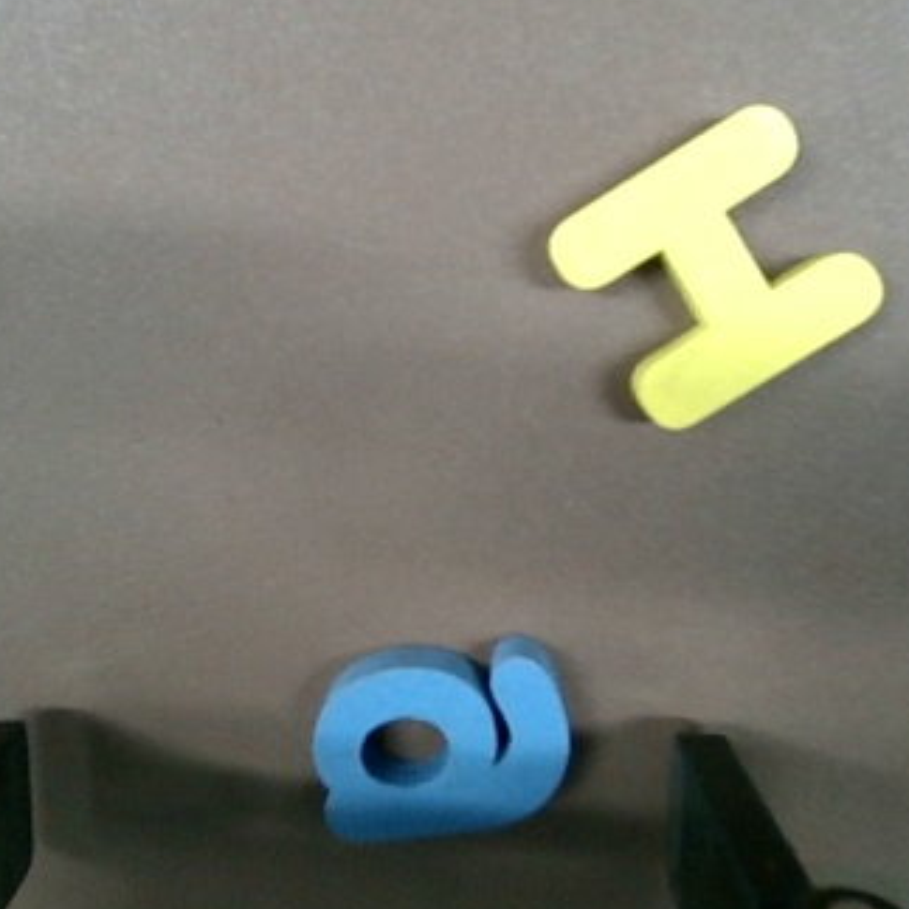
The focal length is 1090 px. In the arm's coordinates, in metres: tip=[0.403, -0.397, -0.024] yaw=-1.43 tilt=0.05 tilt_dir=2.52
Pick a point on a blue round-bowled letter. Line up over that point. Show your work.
Blue round-bowled letter: at (440, 744)
Spot straight below the gripper: (351, 784)
Error right in the image ≈ 0.014 m
Error up in the image ≈ 0.013 m
Image right, in the arm's axes = (cos(yaw), sin(yaw)) = (cos(-1.43), sin(-1.43)) = (0.140, -0.990)
Image up, in the arm's axes = (-sin(yaw), cos(yaw)) = (0.990, 0.140)
Move = error right · image right + error up · image up = 0.014 · (0.140, -0.990) + 0.013 · (0.990, 0.140) = (0.015, -0.012) m
Goal = tip + move = (0.403, -0.397) + (0.015, -0.012) = (0.418, -0.409) m
Distance to move = √(0.015² + (-0.012)²) = 0.019 m
Lined up before moving (within 0.02 m)? 0.019 < 0.02, so yes
